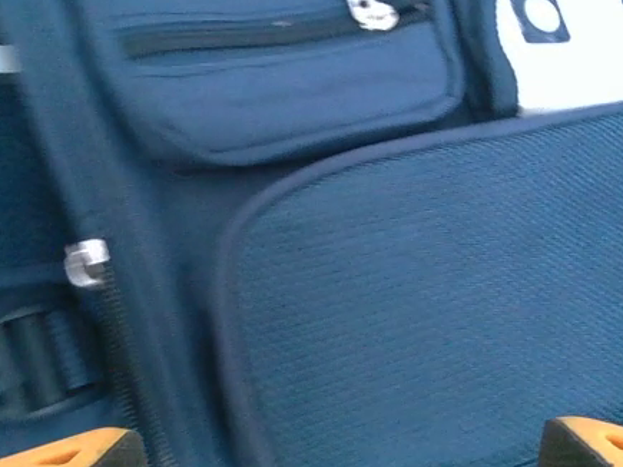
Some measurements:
Operator: Find the distance between the zip pocket at (295, 47) and the camera. Tell me briefly.
Robot: Somewhere near 17.7 cm.
Operator: Let me know the depth of the spot at pixel (156, 0). Tell me briefly.
Robot: Somewhere near 16.4 cm.
Operator: Checking: how far is the spot at pixel (66, 47) from the zip pocket at (295, 47)? Tell me briefly.
Robot: Straight line: 6.6 cm.
Operator: For this image, determine the depth of the spot at pixel (66, 47). Tell me briefly.
Robot: It's roughly 15.6 cm from the lens.
Operator: What's the distance to the spot at pixel (403, 153) from the camera position? Tell me briefly.
Robot: The camera is 16.7 cm from the spot at pixel (403, 153).
Operator: How far is the spot at pixel (282, 171) located from the spot at pixel (398, 195)? Tell me briefly.
Robot: About 3.5 cm apart.
